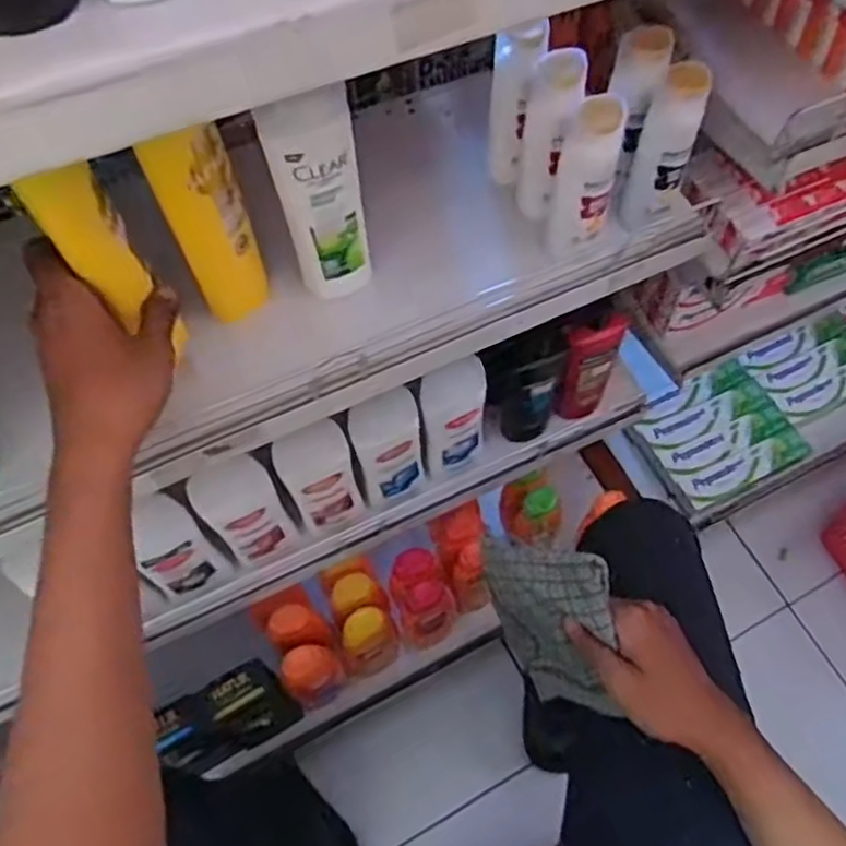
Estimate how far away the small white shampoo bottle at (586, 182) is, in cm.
51.5
